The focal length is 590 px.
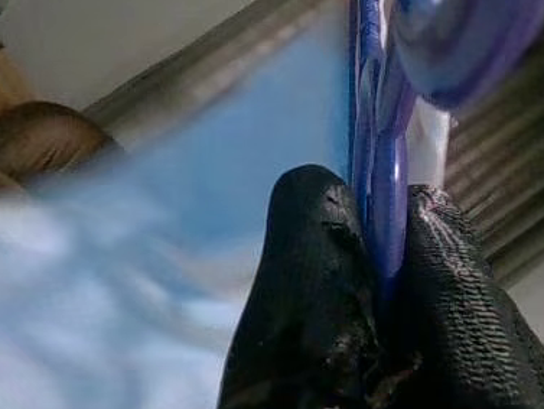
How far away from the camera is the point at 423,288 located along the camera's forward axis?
2.63 inches

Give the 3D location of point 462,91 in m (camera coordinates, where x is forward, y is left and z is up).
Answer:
(0.059, -0.020, 0.012)

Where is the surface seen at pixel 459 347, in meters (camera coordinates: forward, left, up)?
(0.060, -0.019, -0.015)

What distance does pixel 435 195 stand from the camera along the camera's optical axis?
79 mm

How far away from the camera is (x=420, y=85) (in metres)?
0.061

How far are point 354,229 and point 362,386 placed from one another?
20 mm

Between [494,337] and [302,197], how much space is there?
0.095 feet

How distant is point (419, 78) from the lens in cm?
6.1

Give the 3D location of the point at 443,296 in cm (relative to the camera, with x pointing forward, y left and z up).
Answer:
(6.5, -1.9, -1.0)

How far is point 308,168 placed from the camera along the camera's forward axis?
0.083m

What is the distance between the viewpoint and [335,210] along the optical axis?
2.89 inches

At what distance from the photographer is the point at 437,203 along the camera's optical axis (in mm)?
77

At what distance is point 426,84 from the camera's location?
0.197 ft

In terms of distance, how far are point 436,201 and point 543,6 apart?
33mm

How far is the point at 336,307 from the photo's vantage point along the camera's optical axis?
6.1cm
